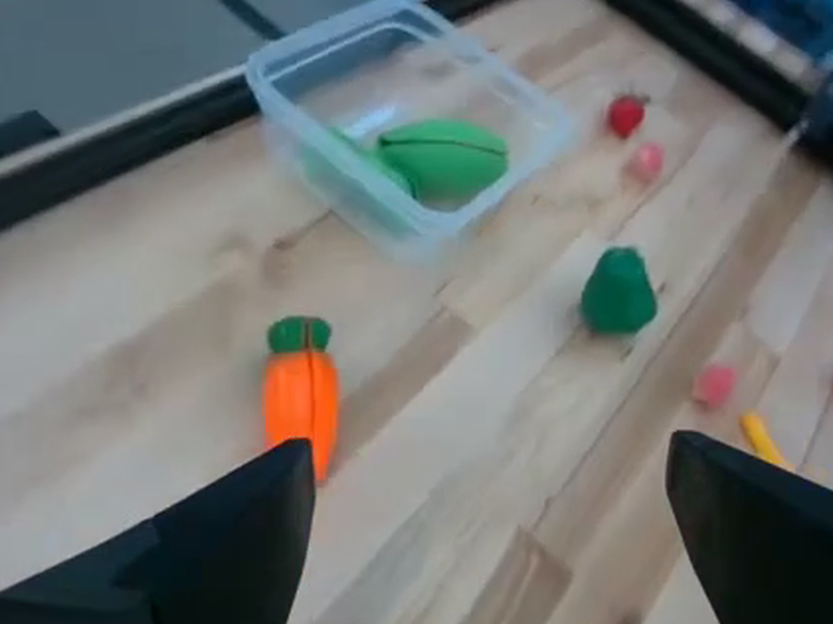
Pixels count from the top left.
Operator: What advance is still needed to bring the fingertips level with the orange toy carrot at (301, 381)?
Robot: ~0.198 meters
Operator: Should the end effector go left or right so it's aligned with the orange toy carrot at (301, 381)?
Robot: left
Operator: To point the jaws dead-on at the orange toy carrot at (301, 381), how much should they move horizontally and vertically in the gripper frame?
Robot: left: 0.074 meters, down: 0.067 meters
